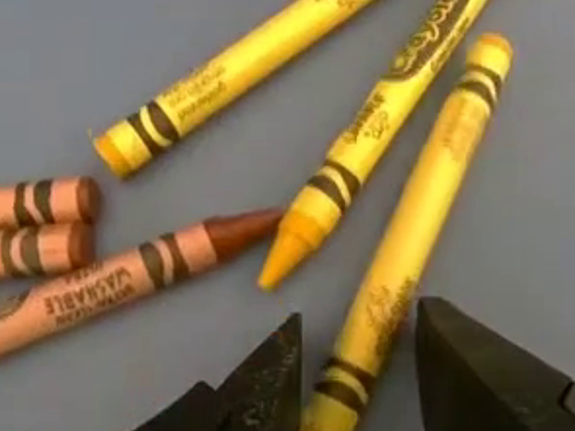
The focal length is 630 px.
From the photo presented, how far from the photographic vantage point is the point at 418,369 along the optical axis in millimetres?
99

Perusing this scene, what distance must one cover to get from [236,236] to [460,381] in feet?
0.151

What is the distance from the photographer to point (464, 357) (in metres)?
0.082

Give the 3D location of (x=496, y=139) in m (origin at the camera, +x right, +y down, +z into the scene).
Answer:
(0.040, -0.014, 0.121)

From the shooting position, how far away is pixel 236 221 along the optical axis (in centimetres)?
11.1

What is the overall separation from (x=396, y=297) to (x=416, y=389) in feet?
0.051

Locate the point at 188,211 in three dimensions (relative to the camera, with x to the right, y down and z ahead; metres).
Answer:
(-0.018, -0.001, 0.116)

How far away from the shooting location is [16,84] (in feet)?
0.407

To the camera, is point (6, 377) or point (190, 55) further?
point (190, 55)

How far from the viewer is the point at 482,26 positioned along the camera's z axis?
0.424ft

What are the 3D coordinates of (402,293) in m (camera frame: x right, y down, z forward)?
(0.020, 0.013, 0.108)

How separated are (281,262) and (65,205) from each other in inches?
1.54

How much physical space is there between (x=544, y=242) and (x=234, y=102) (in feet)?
0.208

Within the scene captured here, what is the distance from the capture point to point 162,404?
0.105m

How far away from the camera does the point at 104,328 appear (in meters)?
0.109

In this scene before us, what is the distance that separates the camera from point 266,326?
0.109m

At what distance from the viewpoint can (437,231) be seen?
0.111 metres

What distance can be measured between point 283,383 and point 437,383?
29mm
